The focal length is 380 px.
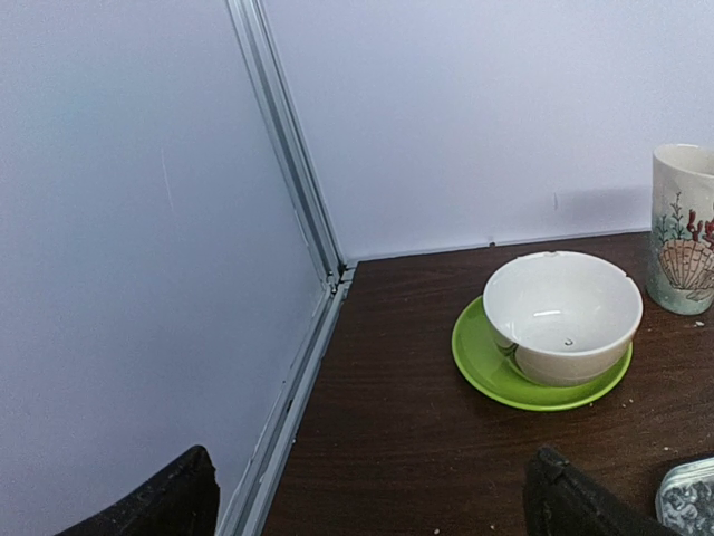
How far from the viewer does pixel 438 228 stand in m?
0.483

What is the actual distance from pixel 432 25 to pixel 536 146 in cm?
18.8

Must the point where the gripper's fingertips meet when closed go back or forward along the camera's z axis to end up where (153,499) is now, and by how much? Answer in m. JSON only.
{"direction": "back", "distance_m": 0.031}

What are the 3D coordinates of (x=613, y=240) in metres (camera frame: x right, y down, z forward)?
(0.310, -0.048, 0.400)

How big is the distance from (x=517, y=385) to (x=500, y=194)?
27.0 cm

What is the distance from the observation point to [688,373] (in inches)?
8.49

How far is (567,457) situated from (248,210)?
34.9cm

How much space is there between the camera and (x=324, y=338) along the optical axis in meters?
0.382

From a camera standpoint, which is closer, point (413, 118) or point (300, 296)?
point (413, 118)

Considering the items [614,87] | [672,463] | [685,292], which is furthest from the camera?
[614,87]

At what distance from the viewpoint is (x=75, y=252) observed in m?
0.170

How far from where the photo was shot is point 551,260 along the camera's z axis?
28.2cm

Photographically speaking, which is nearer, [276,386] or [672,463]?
[672,463]

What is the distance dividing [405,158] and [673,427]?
1.295ft

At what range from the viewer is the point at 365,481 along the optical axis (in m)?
0.233

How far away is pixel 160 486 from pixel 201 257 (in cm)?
24.4

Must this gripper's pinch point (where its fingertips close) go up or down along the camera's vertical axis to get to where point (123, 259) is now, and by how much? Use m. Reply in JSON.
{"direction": "up", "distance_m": 0.065}

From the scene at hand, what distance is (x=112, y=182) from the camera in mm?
199

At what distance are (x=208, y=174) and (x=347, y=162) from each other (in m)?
0.202

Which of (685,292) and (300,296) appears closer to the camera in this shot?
(685,292)

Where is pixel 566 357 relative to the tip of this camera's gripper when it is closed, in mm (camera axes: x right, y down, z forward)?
(118, -6, 105)

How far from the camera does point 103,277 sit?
18.9cm

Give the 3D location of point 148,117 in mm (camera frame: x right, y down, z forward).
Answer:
(-162, -120, 230)

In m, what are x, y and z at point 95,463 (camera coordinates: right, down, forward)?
(-0.155, 0.105, 0.158)

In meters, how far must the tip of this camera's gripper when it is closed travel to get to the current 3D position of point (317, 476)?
0.179

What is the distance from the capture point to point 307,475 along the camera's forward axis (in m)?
0.247

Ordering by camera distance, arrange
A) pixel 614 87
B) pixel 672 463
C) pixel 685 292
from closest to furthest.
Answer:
pixel 672 463
pixel 685 292
pixel 614 87
